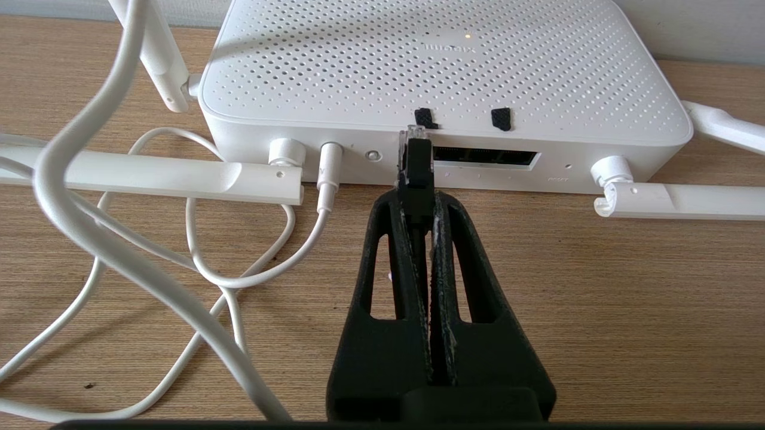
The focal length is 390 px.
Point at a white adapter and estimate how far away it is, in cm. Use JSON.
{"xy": [325, 69], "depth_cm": 15.9}
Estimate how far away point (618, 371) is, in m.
0.137
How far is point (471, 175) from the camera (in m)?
0.169
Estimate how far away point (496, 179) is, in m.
0.171
